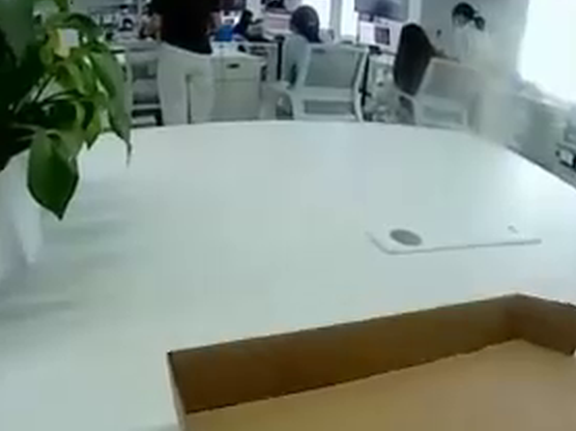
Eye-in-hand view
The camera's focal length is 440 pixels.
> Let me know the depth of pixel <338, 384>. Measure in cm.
Close to 27.7cm.
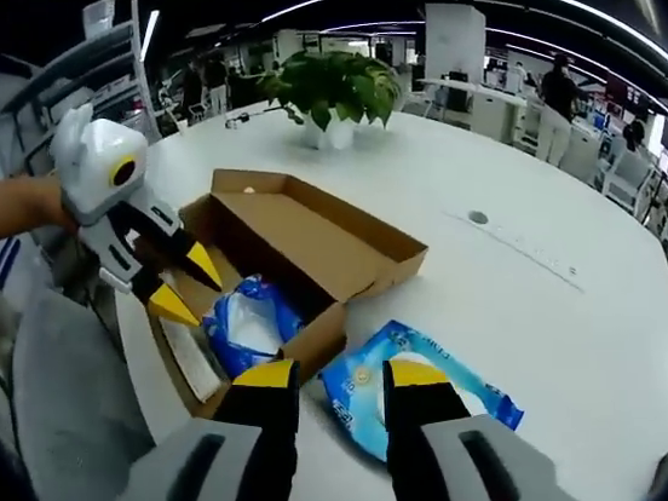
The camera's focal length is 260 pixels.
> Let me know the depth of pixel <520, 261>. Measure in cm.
Close to 33.0cm.
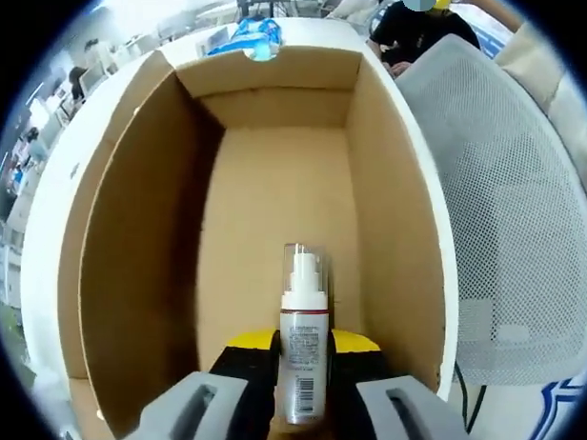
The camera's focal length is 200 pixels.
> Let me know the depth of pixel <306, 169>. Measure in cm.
Close to 17.0cm.
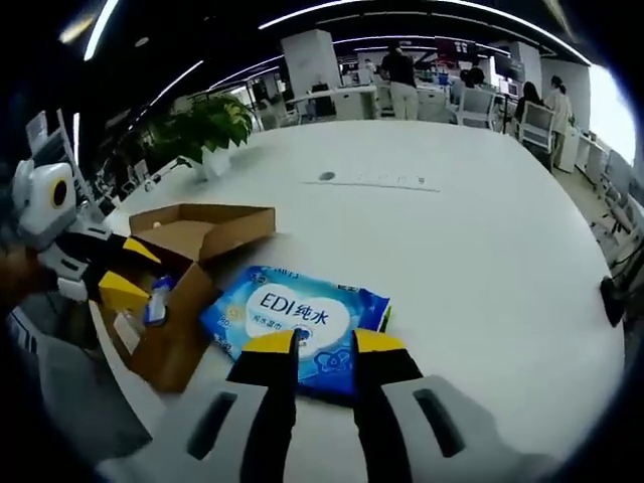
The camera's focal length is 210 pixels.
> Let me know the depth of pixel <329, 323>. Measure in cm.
Close to 18.2cm.
